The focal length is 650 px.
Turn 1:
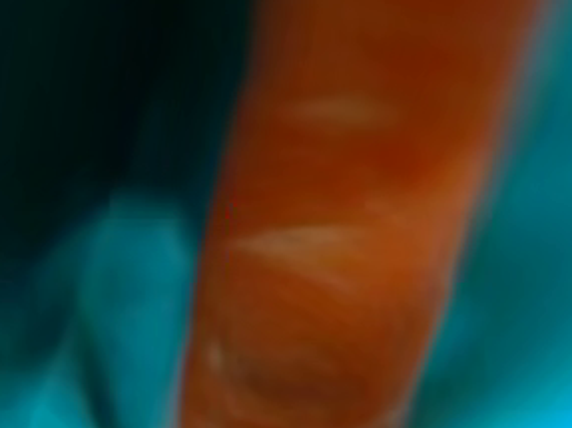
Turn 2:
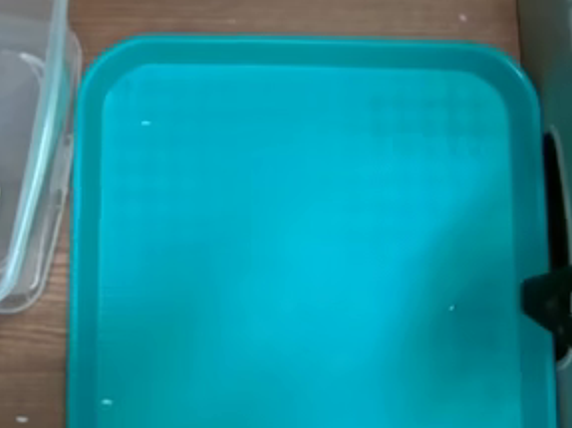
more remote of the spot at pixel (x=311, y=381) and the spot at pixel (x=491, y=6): the spot at pixel (x=491, y=6)
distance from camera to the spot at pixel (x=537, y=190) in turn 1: 2.4 in
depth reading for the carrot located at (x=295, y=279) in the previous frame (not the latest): 2.4 in
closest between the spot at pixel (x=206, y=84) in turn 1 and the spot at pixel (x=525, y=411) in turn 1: the spot at pixel (x=206, y=84) in turn 1
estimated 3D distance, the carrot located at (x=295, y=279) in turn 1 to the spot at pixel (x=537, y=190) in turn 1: 0.9 in
